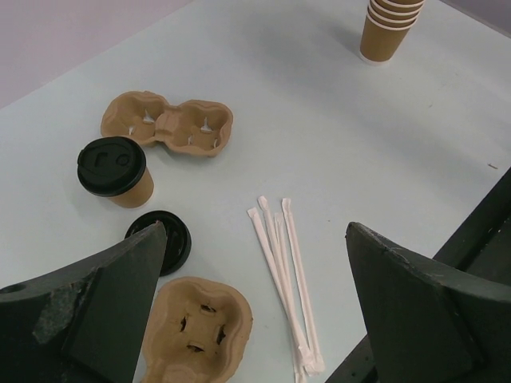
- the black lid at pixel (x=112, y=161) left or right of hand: Left
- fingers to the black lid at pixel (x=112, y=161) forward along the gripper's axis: 20.7 centimetres
